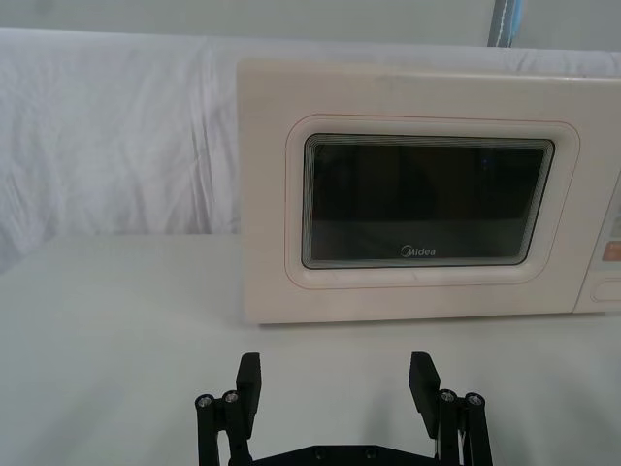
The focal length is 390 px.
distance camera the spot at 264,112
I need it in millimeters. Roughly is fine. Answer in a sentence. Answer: It's 299 millimetres away.
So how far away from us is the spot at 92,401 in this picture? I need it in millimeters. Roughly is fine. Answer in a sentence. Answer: I'd estimate 312 millimetres.
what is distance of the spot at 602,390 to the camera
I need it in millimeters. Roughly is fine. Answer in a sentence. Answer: The spot at 602,390 sits about 332 millimetres away.
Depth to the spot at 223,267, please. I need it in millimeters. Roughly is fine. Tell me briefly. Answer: Somewhere near 528 millimetres.
